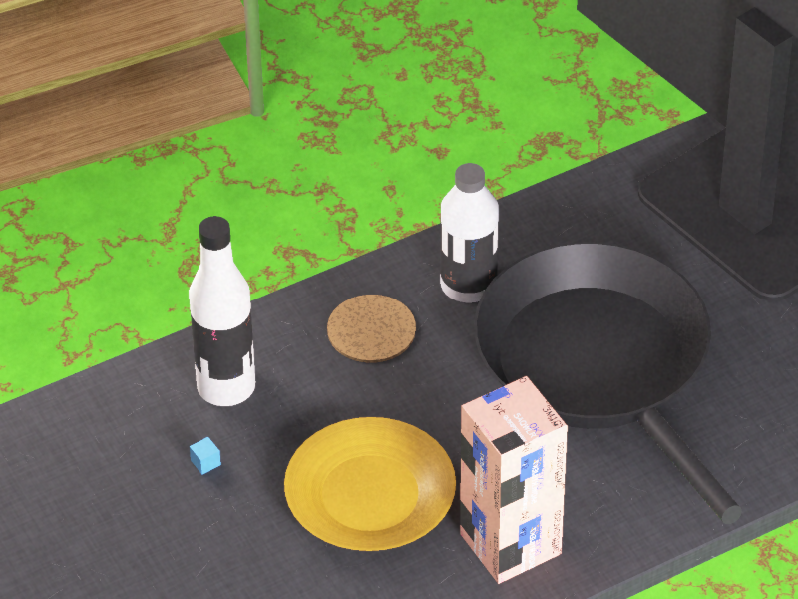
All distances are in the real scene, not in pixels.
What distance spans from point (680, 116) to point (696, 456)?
4.899 ft

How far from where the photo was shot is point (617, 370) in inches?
128.09

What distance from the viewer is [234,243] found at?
4.383 metres

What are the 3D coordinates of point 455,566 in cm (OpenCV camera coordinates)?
(5.4, 25.8, 309.3)

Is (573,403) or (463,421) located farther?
(573,403)

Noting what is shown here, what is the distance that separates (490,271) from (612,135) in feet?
4.104

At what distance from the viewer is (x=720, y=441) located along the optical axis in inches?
125.78

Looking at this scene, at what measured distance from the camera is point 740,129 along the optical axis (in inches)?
129.71

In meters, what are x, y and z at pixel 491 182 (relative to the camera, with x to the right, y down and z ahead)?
(0.129, -0.163, 4.458)

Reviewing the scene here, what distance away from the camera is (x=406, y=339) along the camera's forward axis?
328.4 cm

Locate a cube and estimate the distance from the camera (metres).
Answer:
(204, 455), 3.160 metres

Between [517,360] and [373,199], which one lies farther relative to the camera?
[373,199]

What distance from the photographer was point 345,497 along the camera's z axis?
3146 mm

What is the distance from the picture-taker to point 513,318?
3.302m

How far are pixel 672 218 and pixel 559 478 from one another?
477 millimetres

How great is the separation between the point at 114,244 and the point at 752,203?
1287 mm

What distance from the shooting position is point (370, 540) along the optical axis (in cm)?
309.8

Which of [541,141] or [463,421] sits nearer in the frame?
[463,421]
